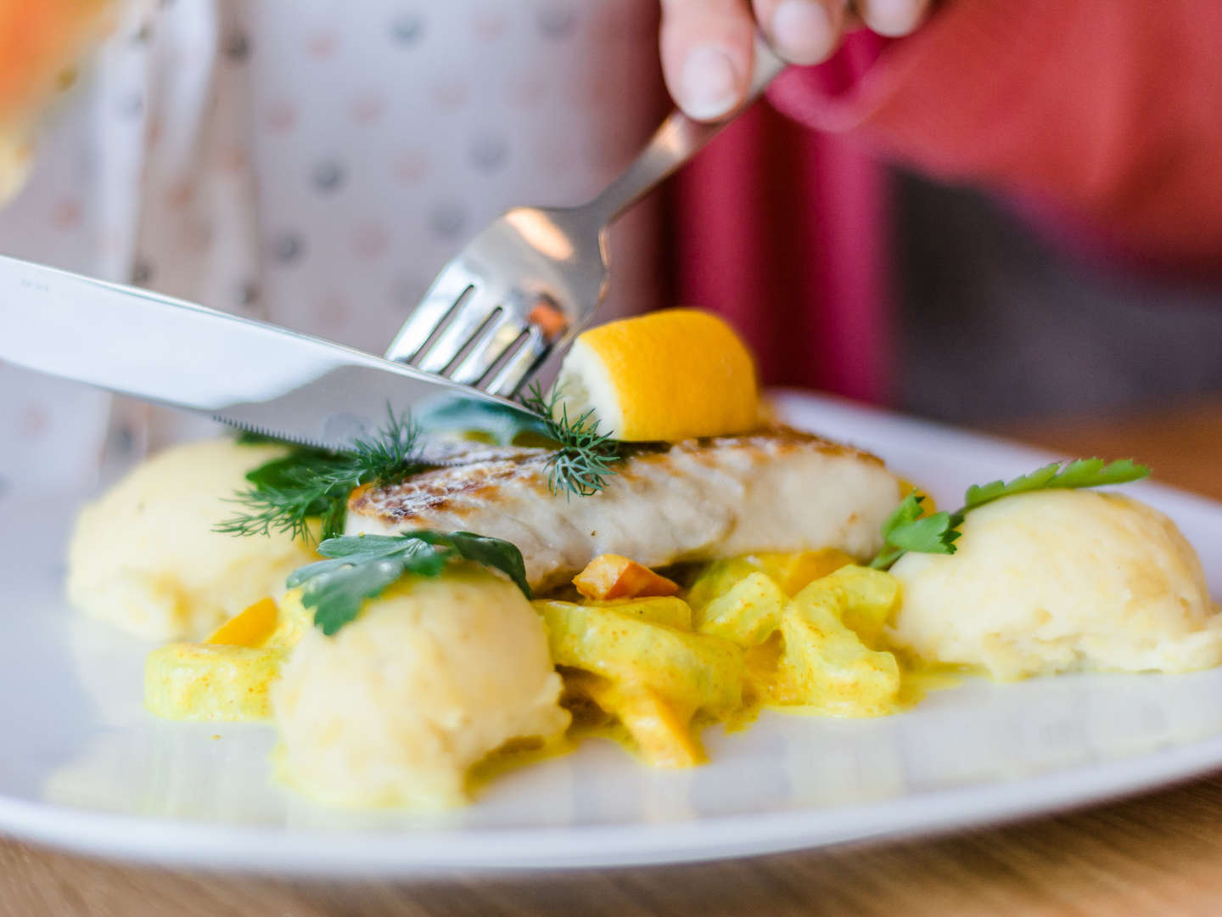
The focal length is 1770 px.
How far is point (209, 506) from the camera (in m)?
0.393
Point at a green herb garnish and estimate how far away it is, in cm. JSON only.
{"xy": [978, 495], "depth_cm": 36.4}
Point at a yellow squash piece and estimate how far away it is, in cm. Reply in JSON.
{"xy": [647, 669], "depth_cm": 32.1}
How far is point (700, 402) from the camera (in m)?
0.371
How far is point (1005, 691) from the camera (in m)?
0.334
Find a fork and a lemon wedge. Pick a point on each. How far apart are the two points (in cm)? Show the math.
Fork: pixel (540, 270), depth: about 39.7 cm
Lemon wedge: pixel (661, 378), depth: about 36.2 cm
Difference in the image plane: about 3.7 cm
Depth difference = 39.7 - 36.2 = 3.5 cm
Straight-line distance = sqrt(difference in the image plane^2 + depth difference^2) = sqrt(3.7^2 + 3.5^2) = 5.1 cm
